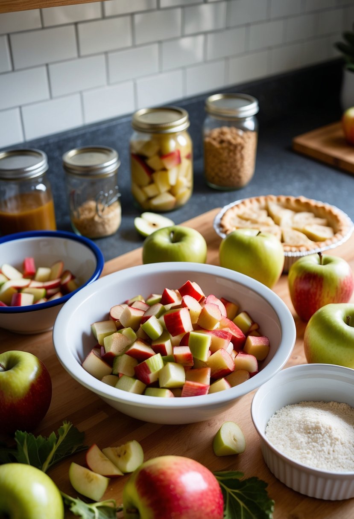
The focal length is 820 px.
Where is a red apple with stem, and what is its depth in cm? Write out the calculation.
Position in the image: (318, 283)
Endpoints: (291, 298), (349, 266)
Apparent size = sqrt((349 - 291)**2 + (298 - 266)**2) = 66 px
Physical size ~ 8.5 cm
Distance from the camera = focal length * physical size / apparent size = 820 * 8.5 / 66 = 105.6 cm
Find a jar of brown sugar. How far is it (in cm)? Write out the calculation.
Position in the image: (230, 140)
Endpoints: (226, 190), (233, 93)
Apparent size = sqrt((233 - 226)**2 + (190 - 93)**2) = 97 px
Physical size ~ 16.0 cm
Distance from the camera = focal length * physical size / apparent size = 820 * 16.0 / 97 = 135.3 cm
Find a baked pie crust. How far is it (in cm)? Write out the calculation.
Position in the image: (289, 220)
Endpoints: (224, 212), (352, 228)
Apparent size = sqrt((352 - 224)**2 + (228 - 212)**2) = 129 px
Physical size ~ 19.2 cm
Distance from the camera = focal length * physical size / apparent size = 820 * 19.2 / 129 = 122.0 cm
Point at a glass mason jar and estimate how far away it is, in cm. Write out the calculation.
Position in the image: (161, 158)
Endpoints: (161, 108), (162, 211)
Apparent size = sqrt((162 - 161)**2 + (211 - 108)**2) = 103 px
Physical size ~ 15.9 cm
Distance from the camera = focal length * physical size / apparent size = 820 * 15.9 / 103 = 126.6 cm
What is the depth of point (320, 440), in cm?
85.1
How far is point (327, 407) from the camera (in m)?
0.894
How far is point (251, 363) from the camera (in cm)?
92.1
